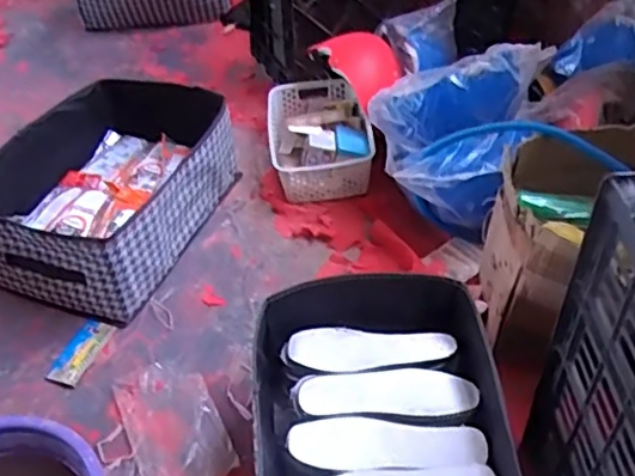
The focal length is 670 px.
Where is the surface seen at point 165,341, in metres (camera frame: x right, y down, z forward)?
(-0.241, 0.164, 1.061)

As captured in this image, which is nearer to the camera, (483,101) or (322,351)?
(322,351)

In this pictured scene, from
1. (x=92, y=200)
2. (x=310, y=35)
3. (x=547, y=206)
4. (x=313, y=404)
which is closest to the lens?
(x=313, y=404)

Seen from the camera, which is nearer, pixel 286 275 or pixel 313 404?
pixel 313 404

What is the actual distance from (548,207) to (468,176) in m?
0.15

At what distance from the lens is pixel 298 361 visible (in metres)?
0.91

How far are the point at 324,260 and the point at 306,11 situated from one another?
582mm

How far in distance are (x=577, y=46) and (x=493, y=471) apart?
2.744 feet

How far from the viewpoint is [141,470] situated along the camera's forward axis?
3.017 ft

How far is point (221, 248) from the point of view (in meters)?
1.23

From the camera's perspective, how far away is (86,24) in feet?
6.11

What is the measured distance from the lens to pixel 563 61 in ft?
4.15

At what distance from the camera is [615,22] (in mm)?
1269

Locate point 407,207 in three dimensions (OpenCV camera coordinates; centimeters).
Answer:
(17.2, -5.8, 129.8)

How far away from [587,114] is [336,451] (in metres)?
0.68

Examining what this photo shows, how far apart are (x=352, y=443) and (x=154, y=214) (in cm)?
48.2

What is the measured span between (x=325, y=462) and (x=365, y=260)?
1.580ft

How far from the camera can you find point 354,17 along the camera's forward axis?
5.068 ft

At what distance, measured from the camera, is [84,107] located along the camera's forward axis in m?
1.31

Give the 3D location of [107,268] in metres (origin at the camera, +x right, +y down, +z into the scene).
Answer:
(-0.319, 0.046, 1.013)

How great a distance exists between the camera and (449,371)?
2.973ft

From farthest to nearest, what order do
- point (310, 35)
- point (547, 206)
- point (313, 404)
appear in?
point (310, 35)
point (547, 206)
point (313, 404)
